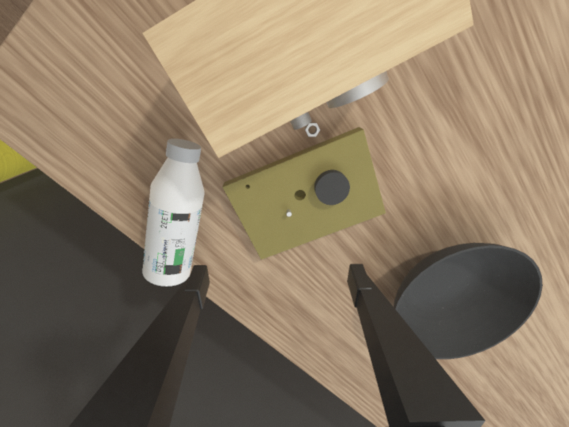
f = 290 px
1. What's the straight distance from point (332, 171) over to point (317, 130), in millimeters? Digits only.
44
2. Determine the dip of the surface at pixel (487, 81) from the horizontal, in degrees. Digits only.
0
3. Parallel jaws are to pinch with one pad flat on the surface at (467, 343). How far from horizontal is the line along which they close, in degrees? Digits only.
25
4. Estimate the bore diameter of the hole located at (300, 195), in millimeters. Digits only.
12
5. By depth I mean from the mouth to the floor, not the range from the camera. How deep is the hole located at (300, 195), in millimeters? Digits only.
10
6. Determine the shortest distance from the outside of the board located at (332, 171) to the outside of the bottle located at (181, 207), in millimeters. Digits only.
18
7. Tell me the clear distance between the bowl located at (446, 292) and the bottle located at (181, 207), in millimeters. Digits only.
240
